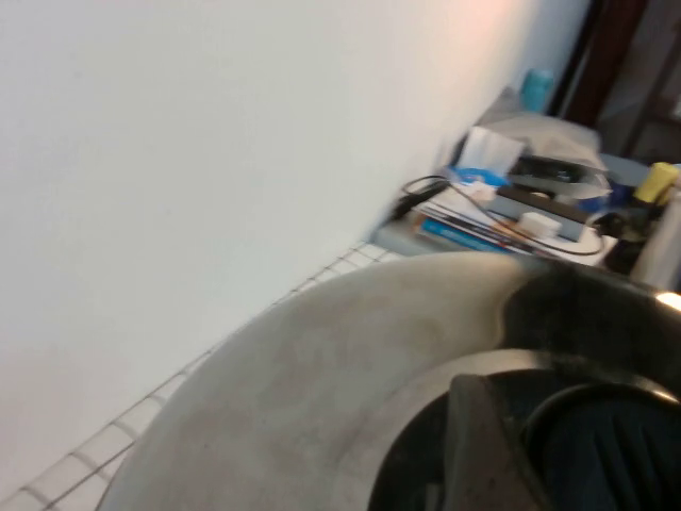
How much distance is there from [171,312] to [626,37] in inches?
124.22

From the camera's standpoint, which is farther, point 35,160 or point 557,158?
point 557,158

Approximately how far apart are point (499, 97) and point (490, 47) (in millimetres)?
324

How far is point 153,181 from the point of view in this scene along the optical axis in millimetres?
555

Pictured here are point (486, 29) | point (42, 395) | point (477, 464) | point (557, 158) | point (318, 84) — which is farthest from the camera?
point (557, 158)

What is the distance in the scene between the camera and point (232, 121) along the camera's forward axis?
0.630m

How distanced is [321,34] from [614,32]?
9.496ft

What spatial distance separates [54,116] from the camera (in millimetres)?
436

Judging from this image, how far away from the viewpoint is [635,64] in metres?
3.272

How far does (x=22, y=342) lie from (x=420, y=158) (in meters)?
0.937

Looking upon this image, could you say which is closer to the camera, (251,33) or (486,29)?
(251,33)

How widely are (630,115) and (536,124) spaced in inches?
66.47

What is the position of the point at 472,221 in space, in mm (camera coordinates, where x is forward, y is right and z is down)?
(1289, 273, -84)

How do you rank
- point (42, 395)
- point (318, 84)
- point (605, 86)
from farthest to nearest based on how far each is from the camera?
point (605, 86) → point (318, 84) → point (42, 395)

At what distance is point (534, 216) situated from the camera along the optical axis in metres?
1.352

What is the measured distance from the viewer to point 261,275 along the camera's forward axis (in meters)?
0.819

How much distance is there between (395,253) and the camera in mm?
1241

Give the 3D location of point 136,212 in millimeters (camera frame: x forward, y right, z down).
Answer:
(550, -170, -44)

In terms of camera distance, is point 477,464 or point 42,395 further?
point 42,395

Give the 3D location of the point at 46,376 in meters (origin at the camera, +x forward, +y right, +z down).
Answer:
(0.519, -0.232, 0.090)

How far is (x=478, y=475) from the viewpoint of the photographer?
0.078 m

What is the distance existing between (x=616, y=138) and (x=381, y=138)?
2.793m

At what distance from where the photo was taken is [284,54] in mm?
671
